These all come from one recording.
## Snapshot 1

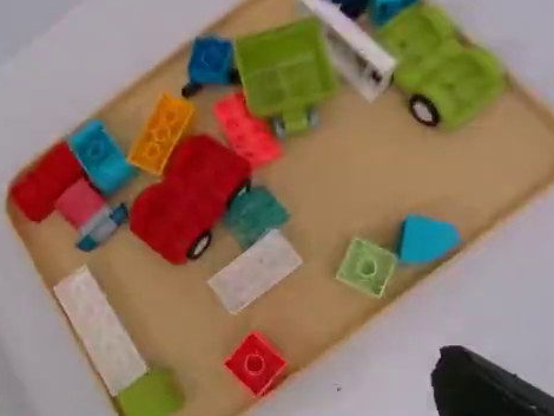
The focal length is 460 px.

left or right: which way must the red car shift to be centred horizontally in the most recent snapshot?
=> right
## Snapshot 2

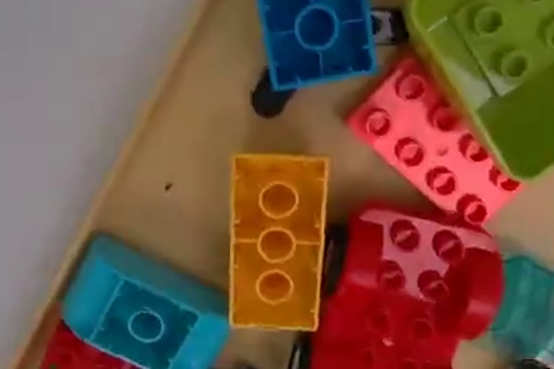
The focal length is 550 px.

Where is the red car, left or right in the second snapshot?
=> right
